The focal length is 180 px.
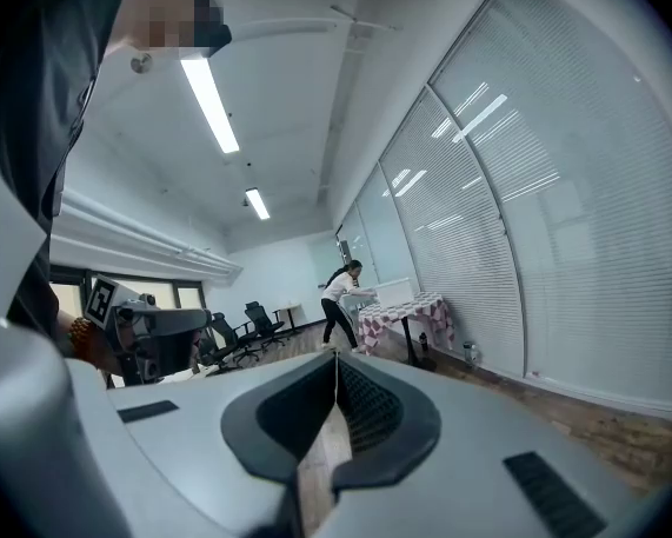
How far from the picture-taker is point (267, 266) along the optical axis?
4.666 meters

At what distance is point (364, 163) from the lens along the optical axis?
7.744 feet

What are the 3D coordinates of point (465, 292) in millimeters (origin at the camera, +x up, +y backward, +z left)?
(-204, -1311, -1104)

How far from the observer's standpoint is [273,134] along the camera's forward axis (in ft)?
7.389

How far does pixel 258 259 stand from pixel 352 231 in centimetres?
271.1

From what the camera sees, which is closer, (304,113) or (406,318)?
(406,318)

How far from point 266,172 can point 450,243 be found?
334.7cm

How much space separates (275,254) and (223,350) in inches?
112.55

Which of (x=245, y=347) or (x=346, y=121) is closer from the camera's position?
(x=346, y=121)

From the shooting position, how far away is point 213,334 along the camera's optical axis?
3.046 meters

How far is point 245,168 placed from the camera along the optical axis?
2.756 m

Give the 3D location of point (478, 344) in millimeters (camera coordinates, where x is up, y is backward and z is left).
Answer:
(-666, -1239, -1243)

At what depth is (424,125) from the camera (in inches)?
46.69

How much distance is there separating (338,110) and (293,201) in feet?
9.105

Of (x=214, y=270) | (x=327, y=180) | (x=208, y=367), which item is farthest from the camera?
(x=327, y=180)

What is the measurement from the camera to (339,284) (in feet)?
8.575

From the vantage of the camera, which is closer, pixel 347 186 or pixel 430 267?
pixel 430 267

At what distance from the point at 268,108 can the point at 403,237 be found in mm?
2409

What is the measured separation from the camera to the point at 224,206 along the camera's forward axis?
140.75 inches

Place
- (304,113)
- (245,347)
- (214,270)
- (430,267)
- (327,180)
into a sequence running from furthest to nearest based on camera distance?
(327,180) > (214,270) > (245,347) > (304,113) > (430,267)

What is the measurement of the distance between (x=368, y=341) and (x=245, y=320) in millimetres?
4043

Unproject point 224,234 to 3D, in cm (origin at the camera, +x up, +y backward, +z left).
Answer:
(94.8, -447.6, 312.9)

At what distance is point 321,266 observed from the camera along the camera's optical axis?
4.931m
